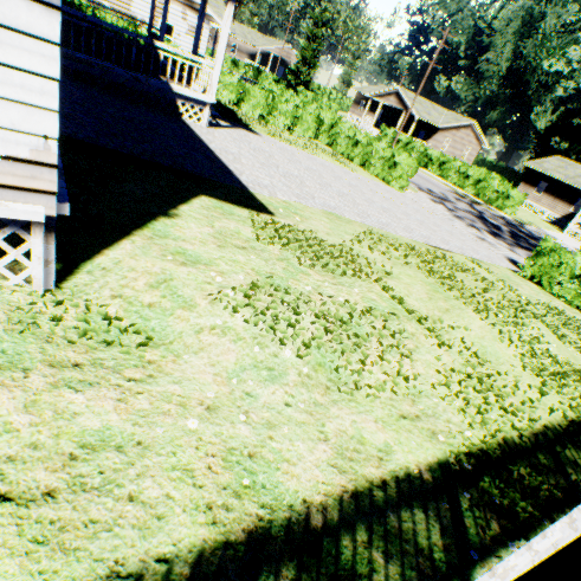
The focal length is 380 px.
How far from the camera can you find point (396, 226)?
13875 millimetres

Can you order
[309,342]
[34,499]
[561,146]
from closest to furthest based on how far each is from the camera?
1. [34,499]
2. [309,342]
3. [561,146]

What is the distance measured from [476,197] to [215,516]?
42.0 meters

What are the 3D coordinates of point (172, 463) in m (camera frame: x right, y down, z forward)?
(-0.94, 1.38, 2.92)

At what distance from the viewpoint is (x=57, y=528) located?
2264 millimetres

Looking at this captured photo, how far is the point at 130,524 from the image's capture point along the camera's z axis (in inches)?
95.4

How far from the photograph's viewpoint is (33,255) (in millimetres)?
3797

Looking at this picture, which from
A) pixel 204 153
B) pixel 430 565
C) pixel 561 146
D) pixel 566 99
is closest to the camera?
pixel 430 565

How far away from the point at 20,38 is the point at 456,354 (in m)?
6.73

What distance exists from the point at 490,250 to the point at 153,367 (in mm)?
20661

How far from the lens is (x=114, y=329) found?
13.2ft

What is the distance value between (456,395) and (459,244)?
13207 millimetres

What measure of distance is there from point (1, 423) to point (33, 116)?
243 centimetres

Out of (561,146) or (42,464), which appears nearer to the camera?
(42,464)

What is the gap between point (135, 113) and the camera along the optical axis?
427 inches

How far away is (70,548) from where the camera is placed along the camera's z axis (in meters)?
2.20

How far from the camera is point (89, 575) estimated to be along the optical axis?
2.11 meters

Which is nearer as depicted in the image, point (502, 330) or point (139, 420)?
point (139, 420)

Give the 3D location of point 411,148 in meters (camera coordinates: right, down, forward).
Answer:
(14.27, -16.63, 46.13)

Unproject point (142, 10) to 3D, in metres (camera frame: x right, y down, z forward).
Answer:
(-8.84, -16.66, 24.07)

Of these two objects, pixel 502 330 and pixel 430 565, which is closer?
pixel 430 565

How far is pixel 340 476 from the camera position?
3.49 metres

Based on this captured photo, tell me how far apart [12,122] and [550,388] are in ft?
27.7
